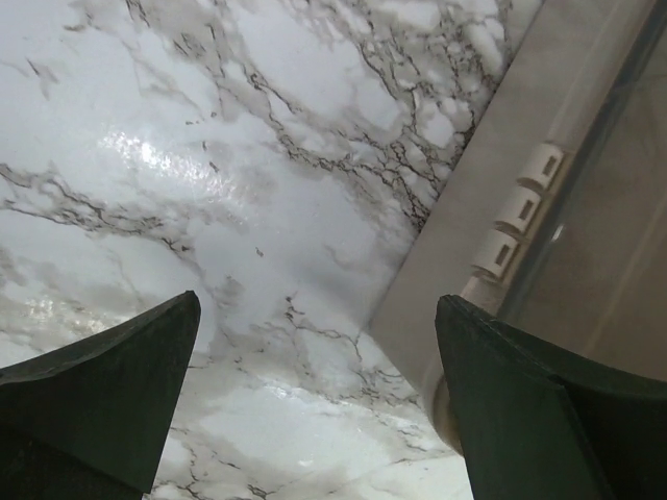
Query: How much depth separates pixel (501, 460) from pixel (14, 193)?
Result: Looks like 104 mm.
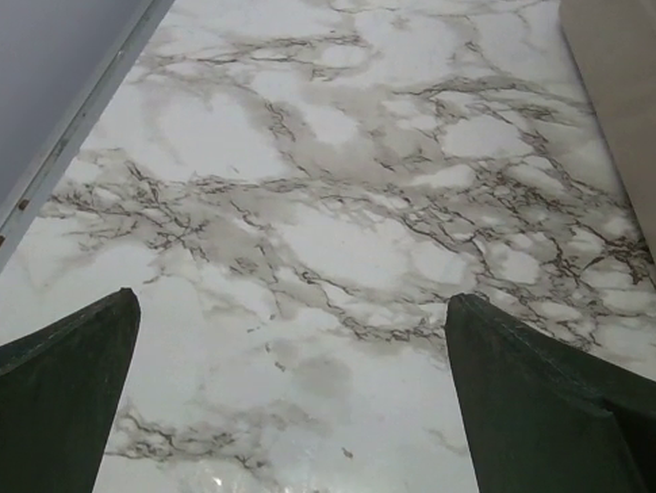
Query: How much depth separates pixel (609, 473) from pixel (356, 2)?
Result: Looks like 365 mm.
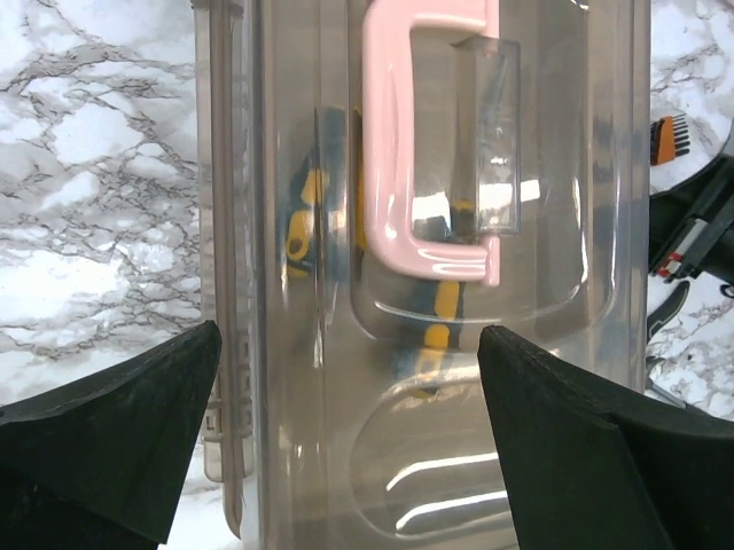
Query: How much depth separates pixel (523, 375) from pixel (604, 20)?
Result: Looks like 122 mm.
